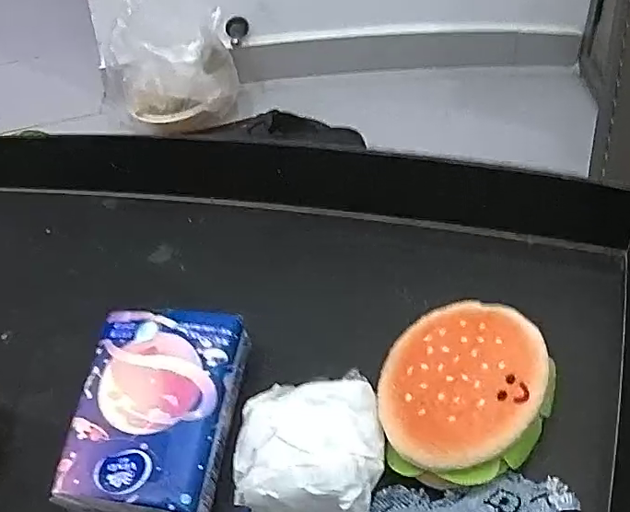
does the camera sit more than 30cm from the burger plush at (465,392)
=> No
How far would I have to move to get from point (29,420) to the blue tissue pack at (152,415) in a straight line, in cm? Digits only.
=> 6.9
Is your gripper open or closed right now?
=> Can't tell; the gripper isn't in view.
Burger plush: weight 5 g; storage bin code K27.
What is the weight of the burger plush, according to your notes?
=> 5 g
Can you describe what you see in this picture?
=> A dark surface with a raised black edge holds a blue patterned packet, a crumpled white item, a smiling burger plush and a bit of frayed denim, with a clear plastic bag on the pale area beyond.
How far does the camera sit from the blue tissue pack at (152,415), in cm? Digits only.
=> 21.1
